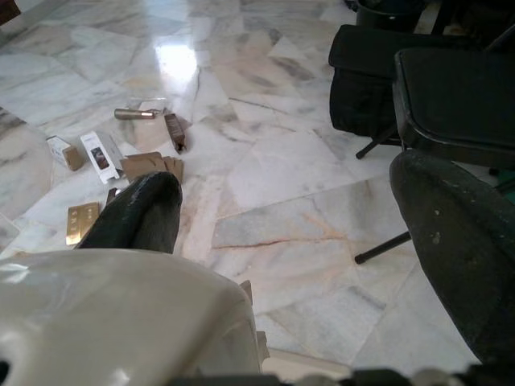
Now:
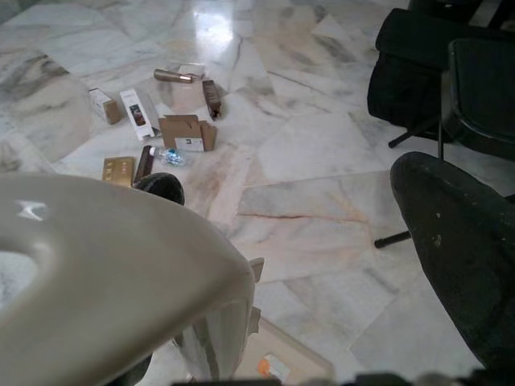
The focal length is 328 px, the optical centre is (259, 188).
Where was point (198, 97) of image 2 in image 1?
[161, 132]
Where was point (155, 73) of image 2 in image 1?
[116, 113]
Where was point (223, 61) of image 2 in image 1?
[184, 93]
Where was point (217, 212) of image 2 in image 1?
[191, 249]
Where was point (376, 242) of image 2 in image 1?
[356, 258]
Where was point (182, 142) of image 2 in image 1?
hidden
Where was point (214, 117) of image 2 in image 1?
[179, 151]
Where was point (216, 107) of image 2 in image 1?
[180, 140]
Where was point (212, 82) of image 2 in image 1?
[173, 115]
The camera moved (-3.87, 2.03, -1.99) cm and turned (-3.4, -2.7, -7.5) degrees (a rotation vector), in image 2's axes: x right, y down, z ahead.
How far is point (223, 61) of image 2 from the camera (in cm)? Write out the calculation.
Same point in image 1: (184, 93)
Lens distortion: small
With the camera's turn undone = (184, 93) rotated by (3.4, 2.7, 7.5) degrees = (213, 64)
Shift in x = 213 − 223 = -10 px
Pixels from centre = 213 − 259 = -46 px
Depth = (focal length × move right − pixels from centre × move ahead) ÷ shift = (328 × (-3.87) − (-46) × (-1.99)) ÷ (-10) = (-1269.36 − 91.54) ÷ (-10) = -1360.9 ÷ (-10) = 136.1 cm
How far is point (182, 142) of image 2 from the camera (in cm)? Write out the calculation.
Same point in image 1: hidden, so can't triangulate
Depth by eye ≈ 102.4 cm
